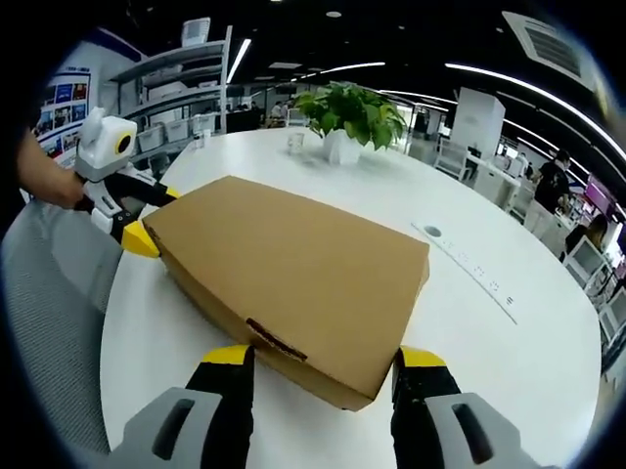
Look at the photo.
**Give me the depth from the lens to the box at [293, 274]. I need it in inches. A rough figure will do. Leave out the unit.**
5

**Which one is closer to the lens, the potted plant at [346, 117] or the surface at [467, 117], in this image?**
potted plant at [346, 117]

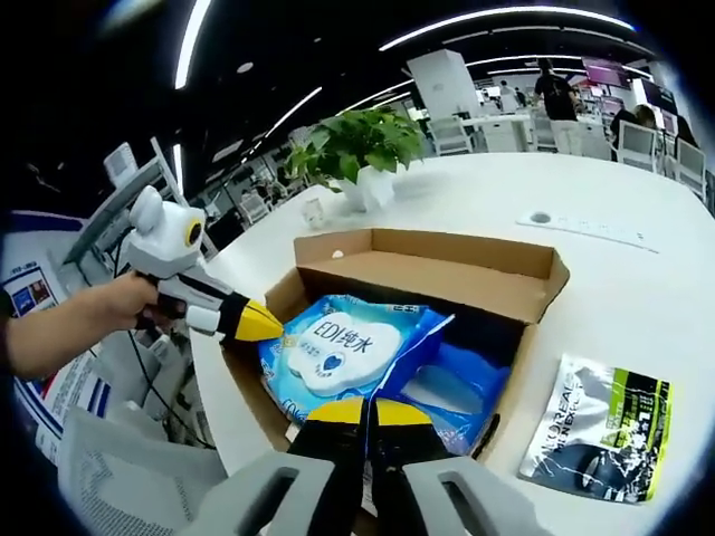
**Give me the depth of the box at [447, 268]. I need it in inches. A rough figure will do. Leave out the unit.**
11

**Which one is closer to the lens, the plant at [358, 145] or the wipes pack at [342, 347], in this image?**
wipes pack

